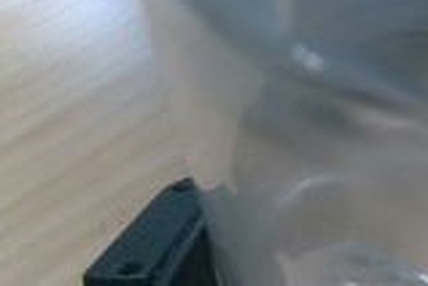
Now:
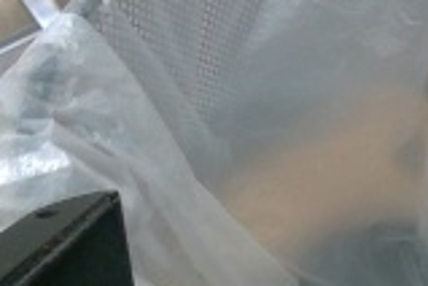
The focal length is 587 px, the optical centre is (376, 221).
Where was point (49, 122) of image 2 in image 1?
out of view
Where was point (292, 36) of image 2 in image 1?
out of view
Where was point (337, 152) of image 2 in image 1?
out of view
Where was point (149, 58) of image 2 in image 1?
out of view
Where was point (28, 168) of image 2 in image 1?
out of view
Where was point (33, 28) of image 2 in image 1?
out of view
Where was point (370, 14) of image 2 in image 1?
out of view
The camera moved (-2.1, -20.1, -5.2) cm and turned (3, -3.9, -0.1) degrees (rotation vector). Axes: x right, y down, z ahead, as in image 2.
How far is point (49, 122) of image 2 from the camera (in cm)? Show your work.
Match in image 1: out of view, so can't triangulate
Depth by eye ≈ 16.9 cm
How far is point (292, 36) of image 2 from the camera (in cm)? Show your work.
Match in image 1: out of view, so can't triangulate
Depth by eye ≈ 26.7 cm
